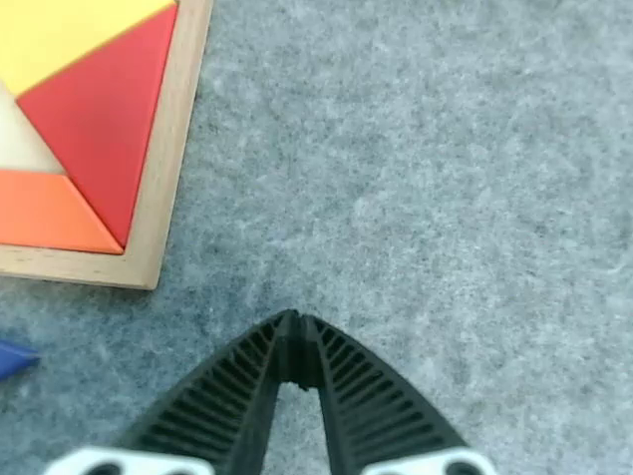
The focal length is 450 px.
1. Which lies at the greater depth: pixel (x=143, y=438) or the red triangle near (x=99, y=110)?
red triangle near (x=99, y=110)
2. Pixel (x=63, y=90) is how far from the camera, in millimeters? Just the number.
161
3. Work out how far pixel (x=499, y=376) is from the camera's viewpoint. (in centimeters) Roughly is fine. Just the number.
14
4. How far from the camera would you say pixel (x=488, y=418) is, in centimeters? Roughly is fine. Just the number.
14
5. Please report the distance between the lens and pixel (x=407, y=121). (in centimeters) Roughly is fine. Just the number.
17
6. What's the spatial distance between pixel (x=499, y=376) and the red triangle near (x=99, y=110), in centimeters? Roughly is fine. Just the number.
16
